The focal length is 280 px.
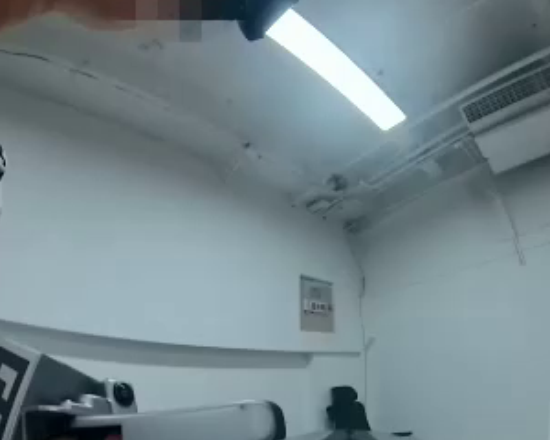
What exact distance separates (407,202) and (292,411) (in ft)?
7.533

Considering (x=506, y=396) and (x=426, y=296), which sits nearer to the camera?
(x=506, y=396)

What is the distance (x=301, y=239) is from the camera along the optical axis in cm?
272.6

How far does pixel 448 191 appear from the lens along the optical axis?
2.355m

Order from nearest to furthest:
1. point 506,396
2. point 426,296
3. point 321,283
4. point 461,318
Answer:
point 506,396, point 461,318, point 426,296, point 321,283

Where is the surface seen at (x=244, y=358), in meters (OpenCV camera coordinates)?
(-0.267, 1.033, 1.965)

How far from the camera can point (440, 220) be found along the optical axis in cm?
232.1

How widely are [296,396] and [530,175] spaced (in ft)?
9.013

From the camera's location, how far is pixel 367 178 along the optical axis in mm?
2563

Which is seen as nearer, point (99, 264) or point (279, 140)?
point (99, 264)

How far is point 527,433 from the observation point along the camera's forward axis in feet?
3.339

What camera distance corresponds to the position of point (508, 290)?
5.162ft

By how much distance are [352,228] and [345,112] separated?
1.408 meters

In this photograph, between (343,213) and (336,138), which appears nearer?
(336,138)

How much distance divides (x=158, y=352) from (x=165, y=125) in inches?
66.83

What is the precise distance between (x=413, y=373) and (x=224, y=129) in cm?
262.1

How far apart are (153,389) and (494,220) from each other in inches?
113.27

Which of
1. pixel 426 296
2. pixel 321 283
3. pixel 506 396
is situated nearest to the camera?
pixel 506 396

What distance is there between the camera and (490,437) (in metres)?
1.218

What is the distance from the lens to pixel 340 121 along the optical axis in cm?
225.3

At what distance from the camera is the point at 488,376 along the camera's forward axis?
1441mm

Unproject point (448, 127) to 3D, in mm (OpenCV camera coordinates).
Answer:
(1444, -880, 2123)

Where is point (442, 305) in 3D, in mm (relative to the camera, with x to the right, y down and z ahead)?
(1440, 703, 2015)
